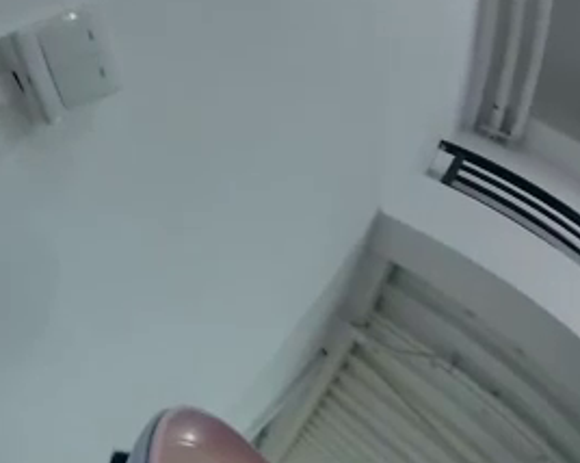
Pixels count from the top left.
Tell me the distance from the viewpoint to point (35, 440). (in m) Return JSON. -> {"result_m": 0.329}
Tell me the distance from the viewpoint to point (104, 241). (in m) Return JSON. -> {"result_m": 0.371}
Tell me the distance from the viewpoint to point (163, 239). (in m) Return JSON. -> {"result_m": 0.466}
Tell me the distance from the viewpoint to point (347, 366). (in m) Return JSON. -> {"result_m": 2.473}
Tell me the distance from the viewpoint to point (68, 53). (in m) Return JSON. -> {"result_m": 0.241}
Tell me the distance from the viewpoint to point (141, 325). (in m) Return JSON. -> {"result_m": 0.487}
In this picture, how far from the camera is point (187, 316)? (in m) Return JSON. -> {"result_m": 0.599}
